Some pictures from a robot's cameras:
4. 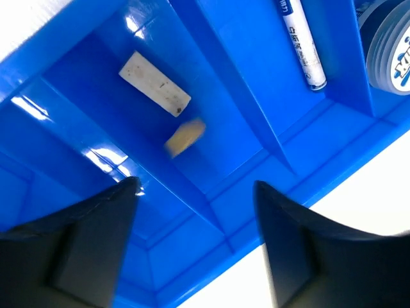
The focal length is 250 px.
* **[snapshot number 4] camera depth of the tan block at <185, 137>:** 21 cm
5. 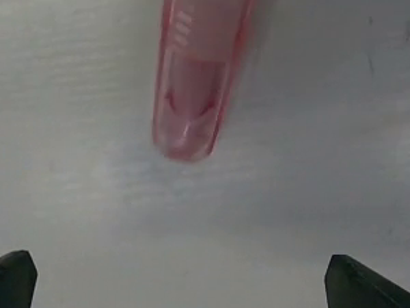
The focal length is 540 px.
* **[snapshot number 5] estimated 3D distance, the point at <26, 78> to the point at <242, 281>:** 11 cm
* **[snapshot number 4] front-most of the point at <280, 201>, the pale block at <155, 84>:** The point at <280, 201>
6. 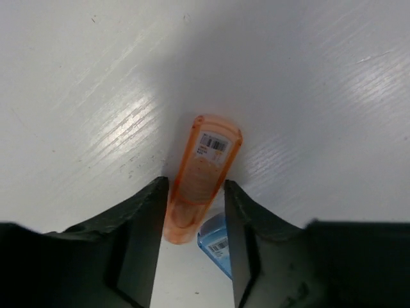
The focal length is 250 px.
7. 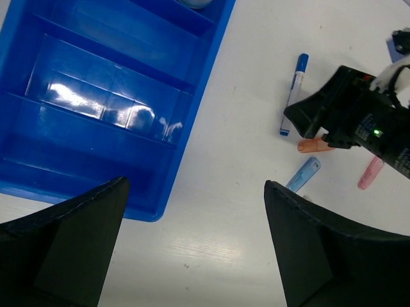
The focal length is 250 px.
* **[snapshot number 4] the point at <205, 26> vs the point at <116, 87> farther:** The point at <116, 87>
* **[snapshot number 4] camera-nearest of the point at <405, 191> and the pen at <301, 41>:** The pen at <301, 41>
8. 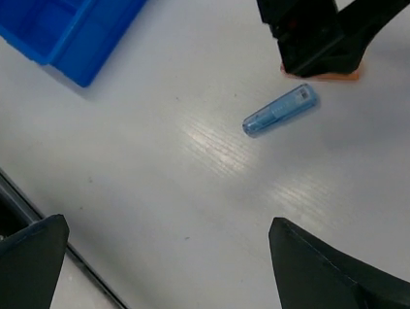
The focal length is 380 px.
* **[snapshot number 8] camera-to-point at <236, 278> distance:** 41 cm
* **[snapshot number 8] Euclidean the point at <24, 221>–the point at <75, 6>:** 34 cm
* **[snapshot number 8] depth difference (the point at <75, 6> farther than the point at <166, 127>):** 11 cm
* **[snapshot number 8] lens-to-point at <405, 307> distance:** 6 cm
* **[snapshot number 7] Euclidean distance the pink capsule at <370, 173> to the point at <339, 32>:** 29 cm
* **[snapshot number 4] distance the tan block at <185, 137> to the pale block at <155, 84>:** 5 cm
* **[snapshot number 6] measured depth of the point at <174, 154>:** 14 cm
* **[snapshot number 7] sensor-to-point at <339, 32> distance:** 46 cm
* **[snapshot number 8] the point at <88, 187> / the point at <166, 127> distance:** 14 cm
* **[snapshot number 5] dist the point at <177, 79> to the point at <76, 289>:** 11 cm
